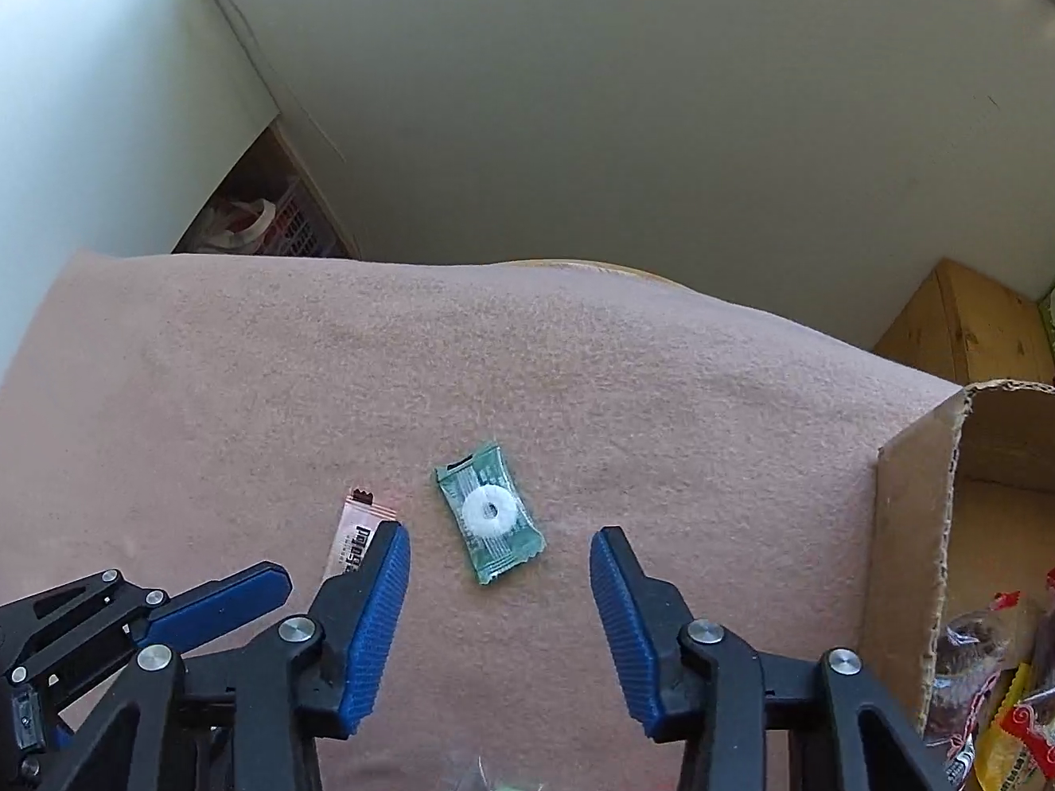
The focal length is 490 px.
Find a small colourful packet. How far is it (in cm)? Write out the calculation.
Location: (480, 493)
Opposite edges: (458, 527), (520, 497)
Size in pixels = sqrt((520 - 458)**2 + (527 - 497)**2) = 69 px
Physical size ~ 2.3 cm
Distance = focal length * physical size / size in pixels = 490 * 2.3 / 69 = 16.3 cm
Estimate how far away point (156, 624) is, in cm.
11.7
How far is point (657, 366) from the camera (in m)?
0.175
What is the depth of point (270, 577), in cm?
14.7
